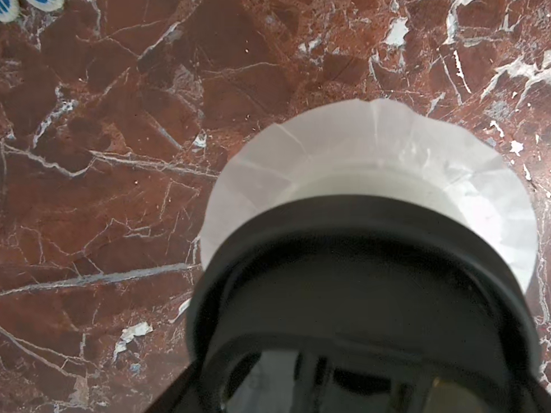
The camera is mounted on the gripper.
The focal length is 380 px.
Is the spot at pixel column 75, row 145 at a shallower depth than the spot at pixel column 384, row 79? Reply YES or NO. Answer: NO
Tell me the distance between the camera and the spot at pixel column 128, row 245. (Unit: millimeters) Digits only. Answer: 362
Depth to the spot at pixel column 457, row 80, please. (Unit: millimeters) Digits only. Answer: 256
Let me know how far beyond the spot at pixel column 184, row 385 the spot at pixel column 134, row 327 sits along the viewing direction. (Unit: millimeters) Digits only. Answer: 296
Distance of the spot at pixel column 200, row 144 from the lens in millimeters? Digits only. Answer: 317
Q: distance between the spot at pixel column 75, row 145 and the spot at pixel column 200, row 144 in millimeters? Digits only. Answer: 104
